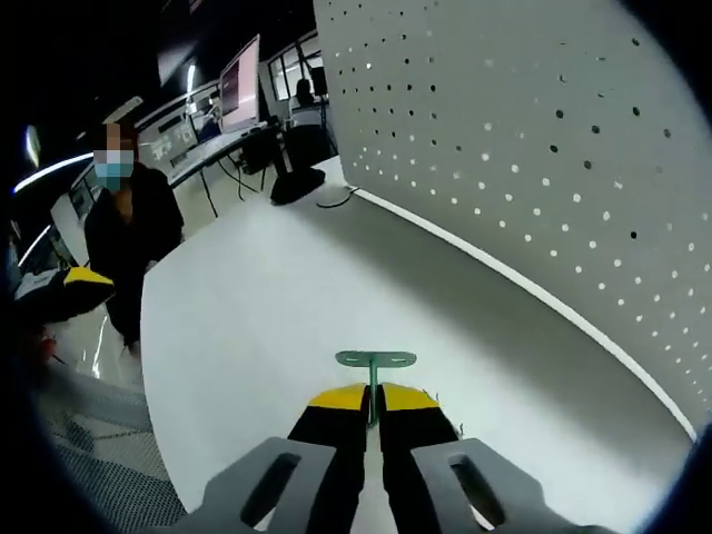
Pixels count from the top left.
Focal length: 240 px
Would the spot at pixel (494, 398) be more than 4 inches from the camera in this shot? Write 1 for yes and 0 for no. 1
If I'm looking through this camera, how far away is the spot at pixel (194, 121) (inches)? Tell me briefly. 108.4 inches.
which one is more distant the spot at pixel (315, 128) or the spot at pixel (275, 345)
Answer in a sentence. My answer is the spot at pixel (315, 128).
